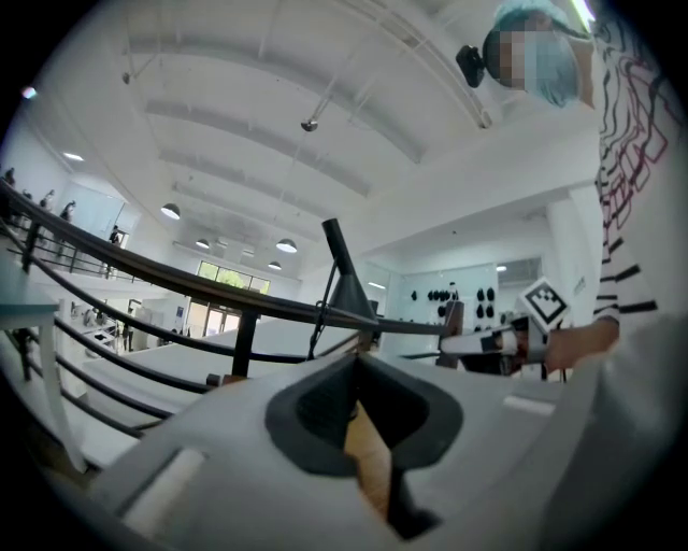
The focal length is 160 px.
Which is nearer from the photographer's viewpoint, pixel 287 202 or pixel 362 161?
pixel 362 161

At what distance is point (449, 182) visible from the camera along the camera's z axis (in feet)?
6.46

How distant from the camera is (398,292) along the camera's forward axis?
192.45 inches

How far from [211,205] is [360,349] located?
5948 millimetres

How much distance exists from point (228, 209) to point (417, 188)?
5.36 metres

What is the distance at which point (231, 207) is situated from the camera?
430.8cm

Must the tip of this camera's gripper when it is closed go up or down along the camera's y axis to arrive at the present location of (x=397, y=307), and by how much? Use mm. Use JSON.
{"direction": "down", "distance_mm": 972}

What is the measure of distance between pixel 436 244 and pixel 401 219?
1.90 meters

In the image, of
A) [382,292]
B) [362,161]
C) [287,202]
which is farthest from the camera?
[382,292]

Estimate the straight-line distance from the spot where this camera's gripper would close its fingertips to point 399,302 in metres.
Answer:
5.00

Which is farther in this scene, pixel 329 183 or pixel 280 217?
pixel 280 217

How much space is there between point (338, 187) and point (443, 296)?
12.222 ft

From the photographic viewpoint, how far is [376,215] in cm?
334.0

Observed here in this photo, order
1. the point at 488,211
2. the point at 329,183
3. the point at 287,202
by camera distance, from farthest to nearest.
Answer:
the point at 287,202
the point at 329,183
the point at 488,211

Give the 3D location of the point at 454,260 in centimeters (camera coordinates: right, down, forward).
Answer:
(250.8, -30.4, 354.8)

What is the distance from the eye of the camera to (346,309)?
42.2 cm

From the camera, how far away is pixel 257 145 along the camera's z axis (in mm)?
2605

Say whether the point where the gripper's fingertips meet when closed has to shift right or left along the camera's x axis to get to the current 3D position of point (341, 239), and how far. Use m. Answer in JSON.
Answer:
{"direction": "left", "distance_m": 0.034}

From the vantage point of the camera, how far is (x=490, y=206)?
1.44 metres

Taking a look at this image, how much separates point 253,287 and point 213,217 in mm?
3173

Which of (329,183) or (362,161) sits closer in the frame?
(362,161)

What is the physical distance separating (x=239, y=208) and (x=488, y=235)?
688.6cm

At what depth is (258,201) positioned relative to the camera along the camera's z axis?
425.8 cm

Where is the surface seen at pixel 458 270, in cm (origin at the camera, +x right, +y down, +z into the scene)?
(259.5, -6.8, 349.7)

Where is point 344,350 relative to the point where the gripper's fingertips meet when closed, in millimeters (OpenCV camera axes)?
(-104, 1172, 2333)

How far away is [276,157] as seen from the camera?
292.7 cm

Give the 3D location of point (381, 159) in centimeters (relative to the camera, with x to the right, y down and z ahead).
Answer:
(59.0, -220.5, 274.7)
